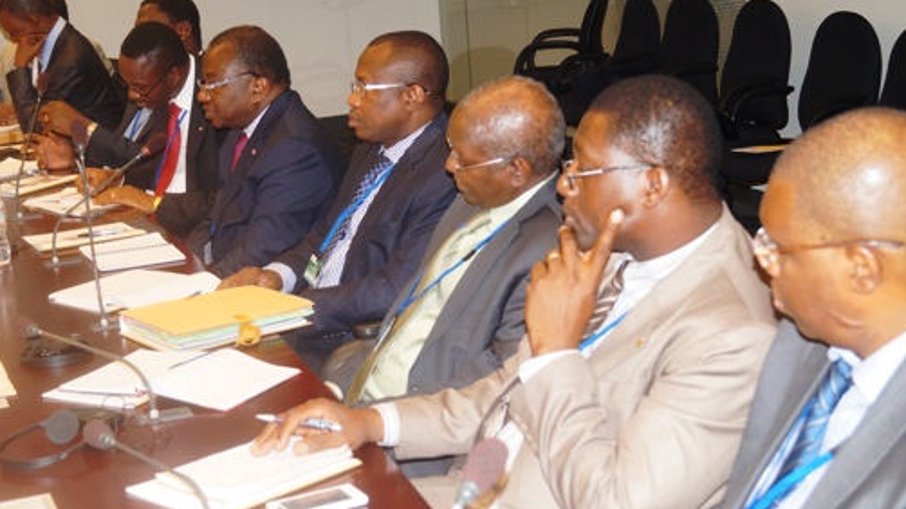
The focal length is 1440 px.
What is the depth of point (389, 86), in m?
2.966
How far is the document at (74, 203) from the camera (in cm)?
403.7
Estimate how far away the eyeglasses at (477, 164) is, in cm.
244.7
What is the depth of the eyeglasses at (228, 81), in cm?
350.0
